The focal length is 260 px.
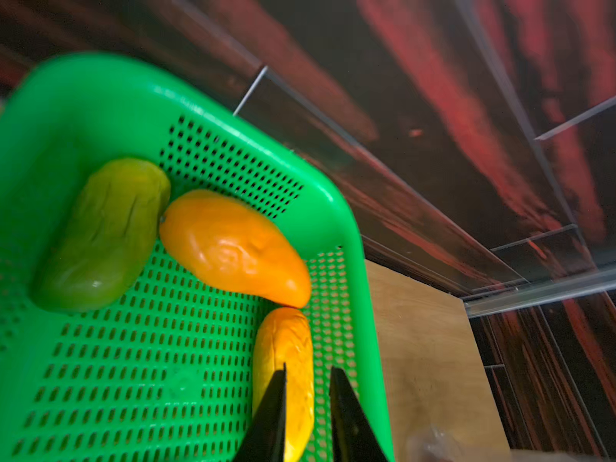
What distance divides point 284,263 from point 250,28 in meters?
0.165

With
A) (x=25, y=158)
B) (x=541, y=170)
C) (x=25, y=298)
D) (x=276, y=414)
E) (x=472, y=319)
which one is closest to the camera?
(x=276, y=414)

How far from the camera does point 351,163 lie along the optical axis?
0.247 meters

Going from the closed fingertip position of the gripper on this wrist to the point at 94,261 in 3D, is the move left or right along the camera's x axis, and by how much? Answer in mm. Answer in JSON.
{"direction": "left", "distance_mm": 131}

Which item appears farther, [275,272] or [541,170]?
[541,170]

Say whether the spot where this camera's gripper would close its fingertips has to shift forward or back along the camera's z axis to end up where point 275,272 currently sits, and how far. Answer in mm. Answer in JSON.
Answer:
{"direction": "forward", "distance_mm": 135}

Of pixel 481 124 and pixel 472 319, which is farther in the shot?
pixel 472 319

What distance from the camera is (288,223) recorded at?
11.20 inches

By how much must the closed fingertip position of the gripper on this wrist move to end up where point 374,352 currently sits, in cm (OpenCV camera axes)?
(5.7, 4.4, 12.1)

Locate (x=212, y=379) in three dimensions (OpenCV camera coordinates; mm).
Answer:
(-82, 119, 218)

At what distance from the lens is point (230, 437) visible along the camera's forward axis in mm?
207

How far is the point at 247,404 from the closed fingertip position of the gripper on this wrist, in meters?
0.169

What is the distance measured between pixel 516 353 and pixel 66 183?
0.820 m

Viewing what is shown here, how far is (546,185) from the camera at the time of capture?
281 mm

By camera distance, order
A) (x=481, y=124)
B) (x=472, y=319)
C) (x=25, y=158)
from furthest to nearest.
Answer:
1. (x=472, y=319)
2. (x=481, y=124)
3. (x=25, y=158)

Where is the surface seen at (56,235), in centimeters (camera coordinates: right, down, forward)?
(-16.4, 0.3, 16.6)

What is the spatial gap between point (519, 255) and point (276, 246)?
428mm

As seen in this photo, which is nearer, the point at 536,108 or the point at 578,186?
the point at 536,108

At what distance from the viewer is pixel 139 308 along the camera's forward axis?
199 millimetres

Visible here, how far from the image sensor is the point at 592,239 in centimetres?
39.4

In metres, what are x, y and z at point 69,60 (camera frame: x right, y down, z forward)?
(-0.129, -0.086, 0.139)

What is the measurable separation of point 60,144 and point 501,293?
801 millimetres

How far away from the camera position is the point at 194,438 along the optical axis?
19.1 centimetres

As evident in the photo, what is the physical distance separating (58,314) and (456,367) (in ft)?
2.009

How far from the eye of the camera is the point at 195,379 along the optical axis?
0.677 feet

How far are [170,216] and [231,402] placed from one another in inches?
6.07

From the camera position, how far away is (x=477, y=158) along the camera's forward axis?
24.3 cm
